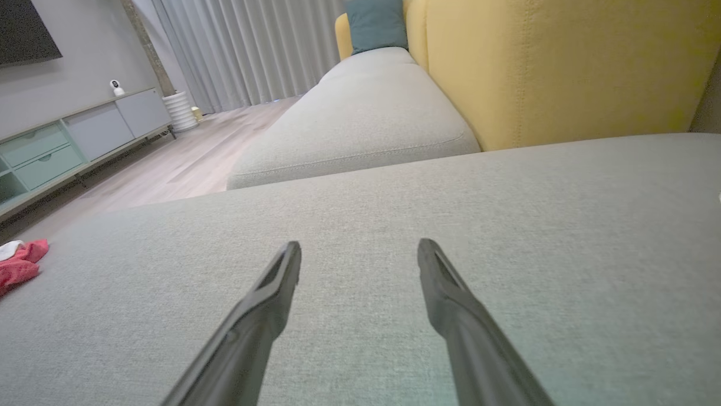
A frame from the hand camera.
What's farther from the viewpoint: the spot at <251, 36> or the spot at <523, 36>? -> It's the spot at <251, 36>.
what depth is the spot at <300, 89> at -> That's 3.592 m.
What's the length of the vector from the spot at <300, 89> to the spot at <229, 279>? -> Approximately 3.690 m.
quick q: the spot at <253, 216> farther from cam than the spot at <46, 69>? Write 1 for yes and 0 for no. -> 0
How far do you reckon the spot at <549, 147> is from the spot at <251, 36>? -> I get 3.773 m.
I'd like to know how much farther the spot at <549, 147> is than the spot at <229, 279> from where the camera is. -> Depth difference is 0.131 m.
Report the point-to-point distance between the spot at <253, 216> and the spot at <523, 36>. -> About 0.453 m, straight-line.
